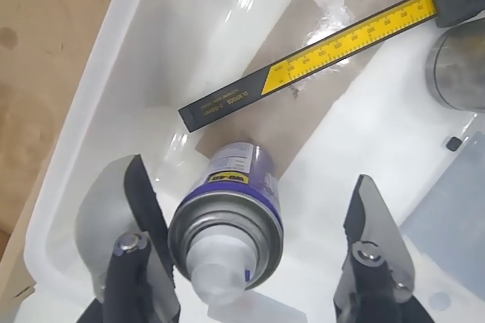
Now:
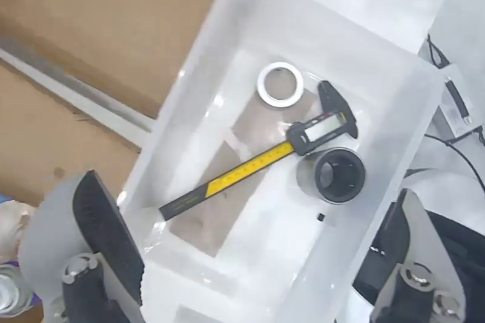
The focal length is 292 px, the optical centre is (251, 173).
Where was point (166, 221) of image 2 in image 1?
[191, 133]
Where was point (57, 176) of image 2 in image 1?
[6, 44]
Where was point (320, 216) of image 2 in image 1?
[453, 143]
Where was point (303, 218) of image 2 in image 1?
[422, 140]
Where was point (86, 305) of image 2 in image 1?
on the gripper
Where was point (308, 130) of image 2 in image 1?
out of view
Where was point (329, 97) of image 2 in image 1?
out of view
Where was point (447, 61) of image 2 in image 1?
out of view
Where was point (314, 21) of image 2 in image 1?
out of view
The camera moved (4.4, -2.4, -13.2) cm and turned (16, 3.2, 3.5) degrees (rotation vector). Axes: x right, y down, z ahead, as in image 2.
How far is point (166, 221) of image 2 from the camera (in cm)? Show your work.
Match in image 1: (191, 133)
Lens distortion: small
Without the rotation = (191, 133) rotated by (-16, -3.2, -3.5) degrees = (174, 219)
Disparity in x = 174 - 166 = 8 px, too small to triangulate
Depth ~ 32.1 cm
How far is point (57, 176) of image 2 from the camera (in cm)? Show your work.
Match in image 1: (6, 44)
Lens distortion: too large to triangulate
Depth ~ 31.5 cm
